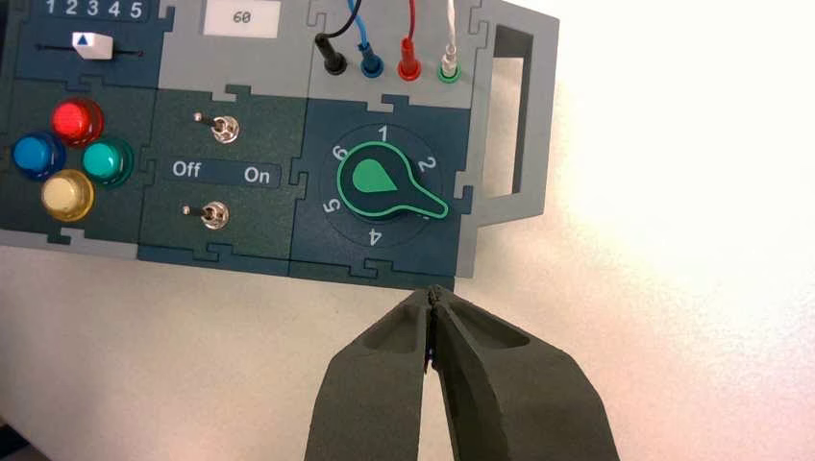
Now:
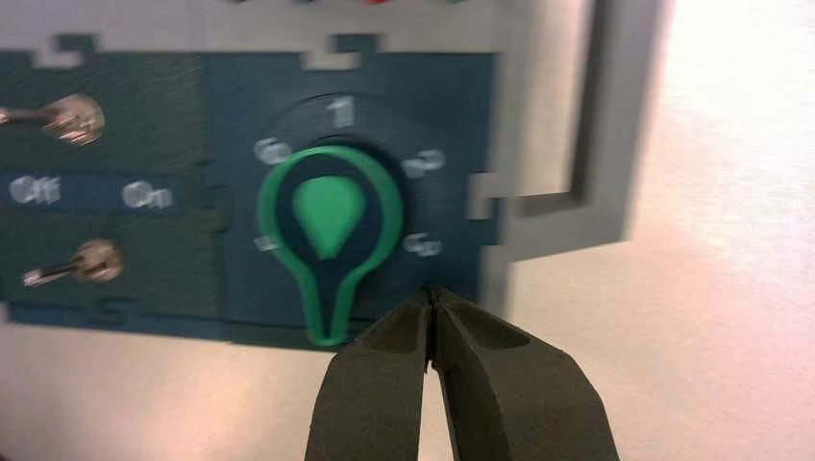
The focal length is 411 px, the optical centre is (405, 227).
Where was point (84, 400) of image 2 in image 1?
[119, 381]
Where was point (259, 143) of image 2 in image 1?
[332, 148]
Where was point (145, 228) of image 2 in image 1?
[250, 196]
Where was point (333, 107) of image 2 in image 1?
[379, 130]
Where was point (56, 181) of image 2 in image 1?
[199, 164]
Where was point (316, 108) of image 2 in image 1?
[368, 131]
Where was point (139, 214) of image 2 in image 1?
[249, 187]
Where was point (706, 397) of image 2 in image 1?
[633, 388]
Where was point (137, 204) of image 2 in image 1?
[250, 180]
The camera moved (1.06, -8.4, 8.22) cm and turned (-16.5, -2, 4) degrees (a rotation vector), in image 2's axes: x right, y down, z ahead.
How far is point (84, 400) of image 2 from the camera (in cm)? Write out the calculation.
In image 1: (119, 381)
Lens distortion: small
With the camera's turn undone = (119, 381) rotated by (16.5, 2, -4) degrees = (164, 271)
Disparity in y = 271 - 400 = -129 px
Pixels from centre = 271 - 227 = 44 px
Depth = (focal length × move down - pixels from centre × move ahead) / disparity = (411 × (-8.4) - 44 × 8.22) / (-129) = (-3452.4 - 361.68) / (-129) = -3814.08 / (-129) = 29.6 cm
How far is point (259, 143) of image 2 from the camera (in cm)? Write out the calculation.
In image 1: (332, 148)
Lens distortion: small
With the camera's turn undone = (332, 148) rotated by (16.5, 2, -4) degrees = (330, 21)
Disparity in y = 21 - 143 = -122 px
Pixels from centre = 21 - 227 = -206 px
Depth = (focal length × move down - pixels from centre × move ahead) / disparity = (411 × (-8.4) - (-206) × 8.22) / (-122) = (-3452.4 - (-1693.32)) / (-122) = -1759.08 / (-122) = 14.4 cm
